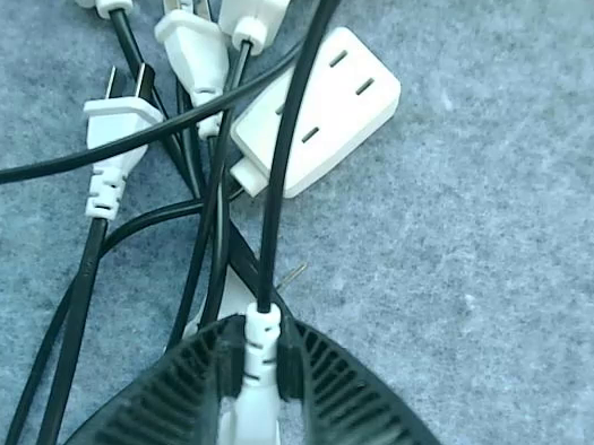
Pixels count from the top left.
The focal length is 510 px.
- camera range to the white two-prong plug at (255, 421) (inches): 4.7
- the spot at (149, 291) depth value (inches): 6.8
- the spot at (373, 276) camera depth (inches): 6.7
- the spot at (42, 356) distance from lens (inches): 6.6
- farther from camera (the spot at (327, 180) vs the spot at (63, 369)): spot at (327, 180)
- depth reading for the spot at (310, 434) (inches): 3.6
- the spot at (306, 394) depth estimate (inches): 3.9
